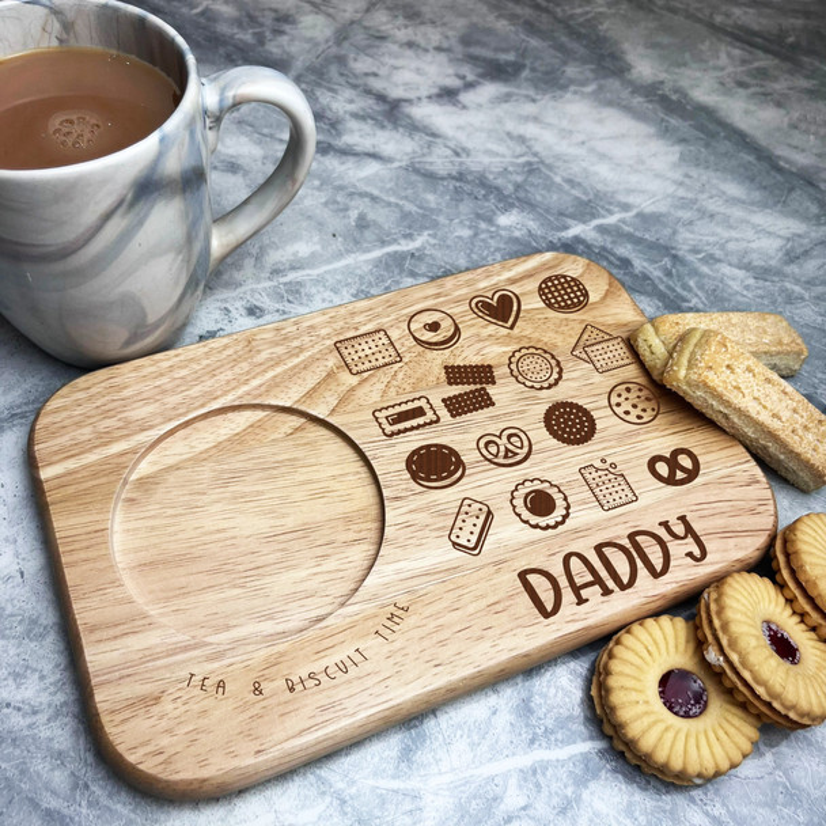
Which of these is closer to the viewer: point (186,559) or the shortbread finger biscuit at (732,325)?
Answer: Point (186,559).
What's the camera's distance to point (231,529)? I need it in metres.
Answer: About 0.495 m.
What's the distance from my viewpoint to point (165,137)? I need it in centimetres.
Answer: About 46.8 cm.
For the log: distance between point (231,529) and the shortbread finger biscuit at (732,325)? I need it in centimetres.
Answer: About 22.4 cm.
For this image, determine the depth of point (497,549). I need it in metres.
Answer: About 0.491 m.
